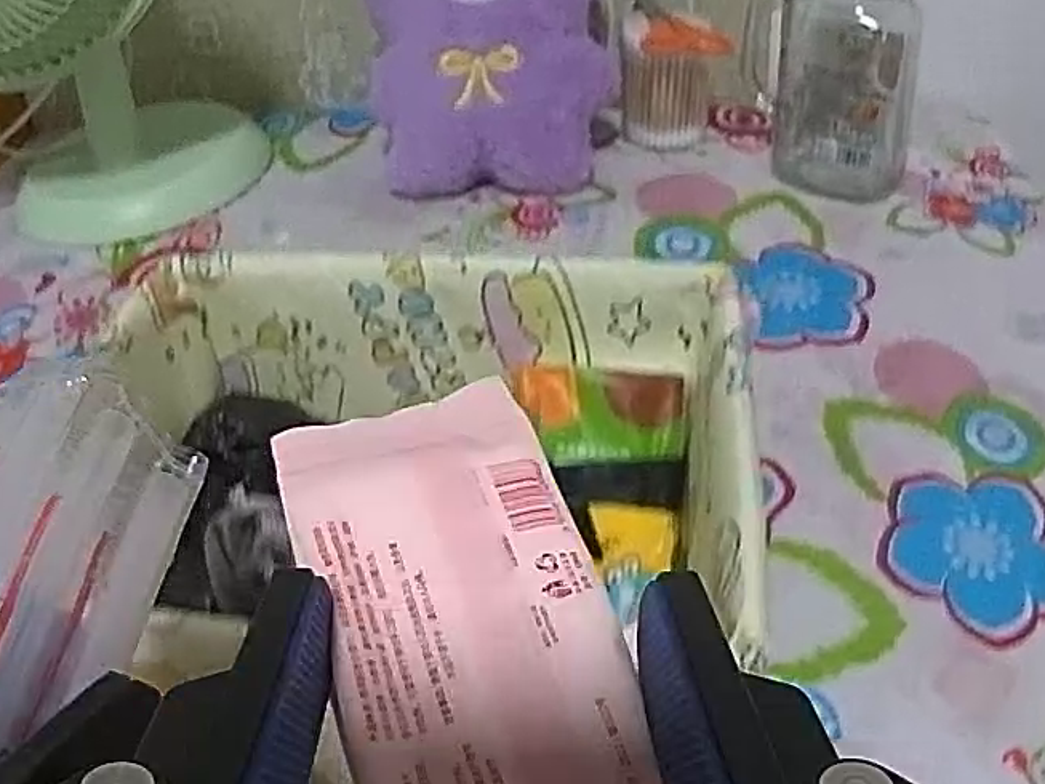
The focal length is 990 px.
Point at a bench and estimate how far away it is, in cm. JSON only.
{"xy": [973, 696], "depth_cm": 27.4}
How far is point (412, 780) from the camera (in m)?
0.109
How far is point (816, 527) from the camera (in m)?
0.340
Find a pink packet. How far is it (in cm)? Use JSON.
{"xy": [477, 664], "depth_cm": 11.8}
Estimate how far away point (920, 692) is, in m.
0.279
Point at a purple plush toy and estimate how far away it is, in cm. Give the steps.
Pixel: (485, 24)
Opposite edges: (375, 25), (592, 9)
Apparent size = √((592 - 375)² + (25 - 9)²) = 218 px
Physical size ≈ 12.5 cm
Depth = focal length × physical size / apparent size = 990 × 12.5 / 218 = 56.8 cm
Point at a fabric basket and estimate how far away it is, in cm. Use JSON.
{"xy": [741, 472], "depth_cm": 23.0}
